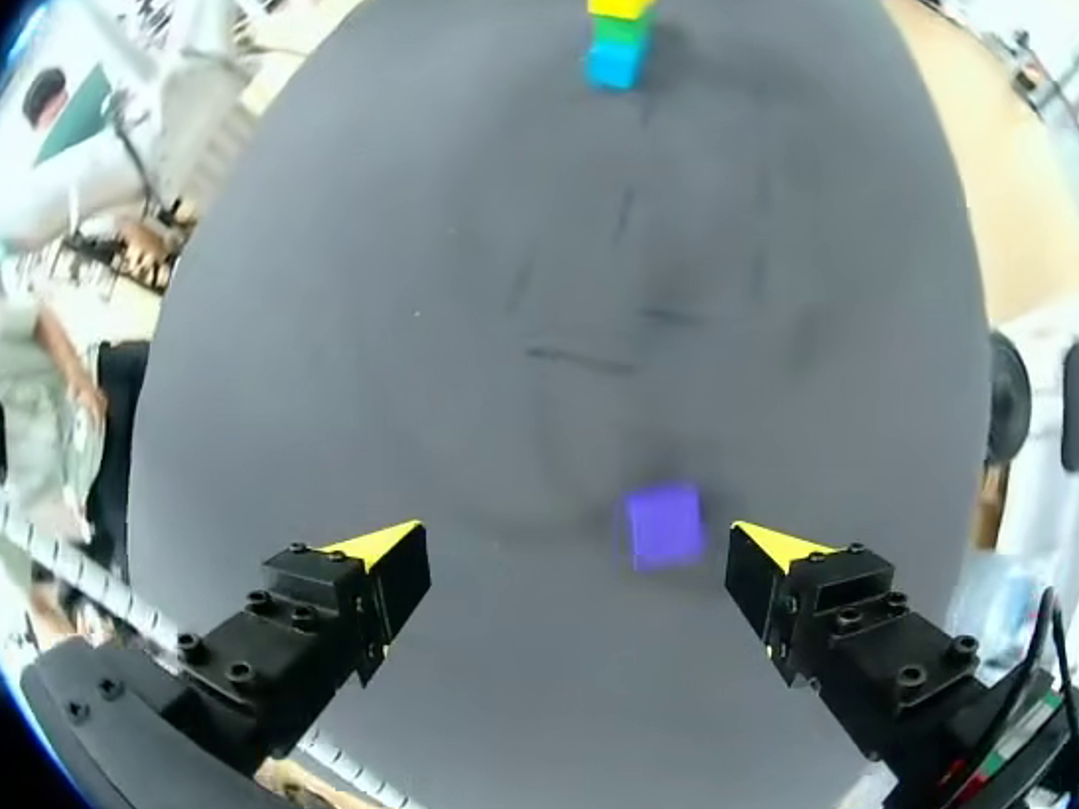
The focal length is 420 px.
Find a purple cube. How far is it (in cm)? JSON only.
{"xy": [663, 525], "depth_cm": 16.8}
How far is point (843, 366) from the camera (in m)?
0.208
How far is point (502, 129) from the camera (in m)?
0.236
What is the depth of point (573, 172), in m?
0.229
